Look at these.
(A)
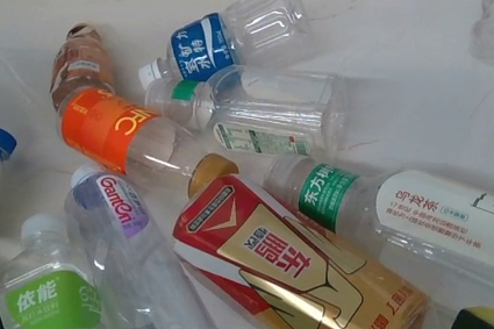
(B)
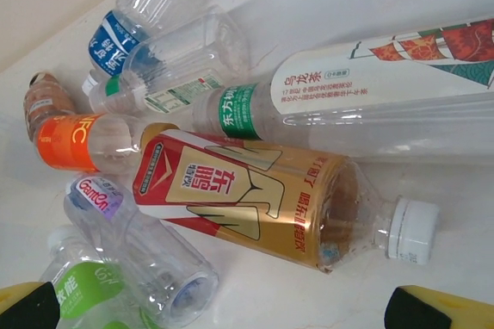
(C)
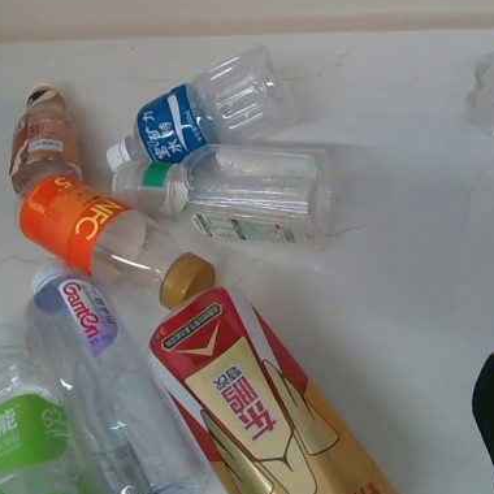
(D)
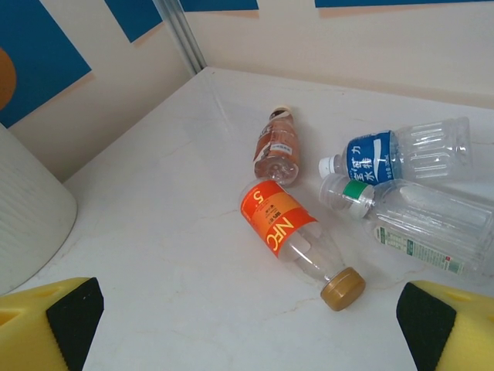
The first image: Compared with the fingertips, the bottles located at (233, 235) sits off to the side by 0.5 cm to the right.
